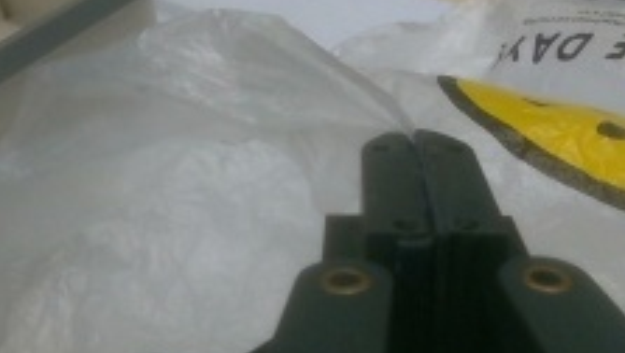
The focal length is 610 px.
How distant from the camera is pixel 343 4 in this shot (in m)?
0.44

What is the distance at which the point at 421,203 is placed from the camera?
87mm

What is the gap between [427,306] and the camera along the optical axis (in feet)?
0.26

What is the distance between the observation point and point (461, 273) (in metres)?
0.08

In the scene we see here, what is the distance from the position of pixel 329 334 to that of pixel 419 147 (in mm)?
55

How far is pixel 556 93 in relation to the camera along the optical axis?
254 mm

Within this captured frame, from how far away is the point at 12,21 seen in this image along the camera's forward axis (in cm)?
44.4

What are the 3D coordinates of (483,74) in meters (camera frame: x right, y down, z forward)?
(0.085, -0.051, 0.296)

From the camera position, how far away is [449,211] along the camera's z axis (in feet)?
0.27

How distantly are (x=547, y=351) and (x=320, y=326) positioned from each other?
2.2 cm

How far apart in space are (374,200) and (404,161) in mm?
17

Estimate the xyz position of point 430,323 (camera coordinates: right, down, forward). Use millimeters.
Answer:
(16, 19, 80)

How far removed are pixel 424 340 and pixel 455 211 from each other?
1.8 centimetres

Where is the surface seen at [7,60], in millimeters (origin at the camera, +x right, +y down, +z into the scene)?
(-132, -51, 271)

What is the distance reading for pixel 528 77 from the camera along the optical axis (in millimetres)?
266

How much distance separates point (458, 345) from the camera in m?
0.08

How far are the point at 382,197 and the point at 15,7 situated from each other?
16.86 inches
